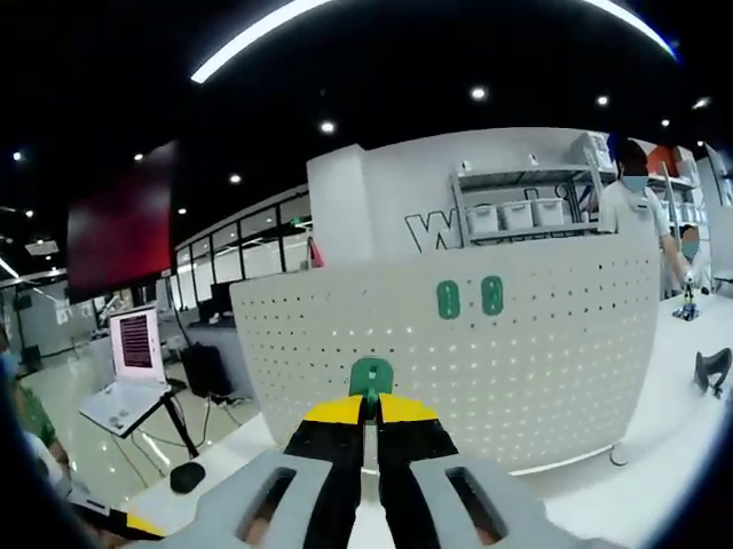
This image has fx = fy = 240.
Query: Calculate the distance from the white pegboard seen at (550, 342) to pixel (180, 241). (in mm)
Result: 6863 mm or so.
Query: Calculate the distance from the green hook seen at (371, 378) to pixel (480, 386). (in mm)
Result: 210 mm or so.
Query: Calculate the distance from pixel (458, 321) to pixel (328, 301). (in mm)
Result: 170 mm or so.
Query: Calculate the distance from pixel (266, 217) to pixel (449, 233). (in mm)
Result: 3079 mm or so.
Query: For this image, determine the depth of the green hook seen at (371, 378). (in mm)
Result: Looks like 128 mm.
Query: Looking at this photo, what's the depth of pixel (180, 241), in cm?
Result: Roughly 472.0 cm from the viewpoint.
